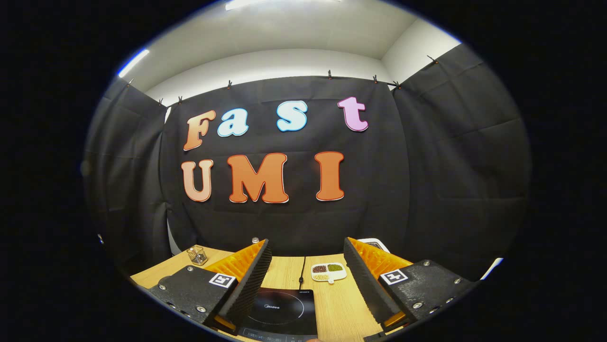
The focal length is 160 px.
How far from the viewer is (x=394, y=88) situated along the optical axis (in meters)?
0.89

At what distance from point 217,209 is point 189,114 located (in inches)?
33.10

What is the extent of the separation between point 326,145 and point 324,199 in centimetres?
34.2

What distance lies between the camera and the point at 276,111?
84.7cm

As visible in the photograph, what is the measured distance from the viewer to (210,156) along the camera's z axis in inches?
32.12

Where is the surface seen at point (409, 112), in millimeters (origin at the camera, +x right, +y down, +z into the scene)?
(737, -489, 791)

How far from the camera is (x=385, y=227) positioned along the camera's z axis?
79.5cm

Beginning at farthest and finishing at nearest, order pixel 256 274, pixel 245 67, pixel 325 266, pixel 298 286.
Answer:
pixel 245 67, pixel 325 266, pixel 298 286, pixel 256 274

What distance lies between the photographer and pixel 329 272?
53.4cm

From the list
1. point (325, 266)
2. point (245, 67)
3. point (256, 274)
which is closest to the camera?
point (256, 274)

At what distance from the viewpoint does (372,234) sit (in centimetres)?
79.3

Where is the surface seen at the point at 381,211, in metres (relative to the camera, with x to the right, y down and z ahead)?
(0.455, 0.247, 0.802)

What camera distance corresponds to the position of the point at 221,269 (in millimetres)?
78

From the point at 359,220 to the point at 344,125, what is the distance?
638 millimetres

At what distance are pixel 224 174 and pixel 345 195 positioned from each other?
71.4 cm

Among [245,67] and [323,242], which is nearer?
[323,242]

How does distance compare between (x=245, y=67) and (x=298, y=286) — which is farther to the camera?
(x=245, y=67)

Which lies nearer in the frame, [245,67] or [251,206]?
[251,206]

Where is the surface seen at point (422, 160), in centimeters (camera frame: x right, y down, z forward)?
(72.9, -9.6, 73.2)

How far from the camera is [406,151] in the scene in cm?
82.8

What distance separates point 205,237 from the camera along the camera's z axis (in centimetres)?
79.7

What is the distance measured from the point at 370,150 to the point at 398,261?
85.1 cm

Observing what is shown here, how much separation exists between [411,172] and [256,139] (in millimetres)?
992
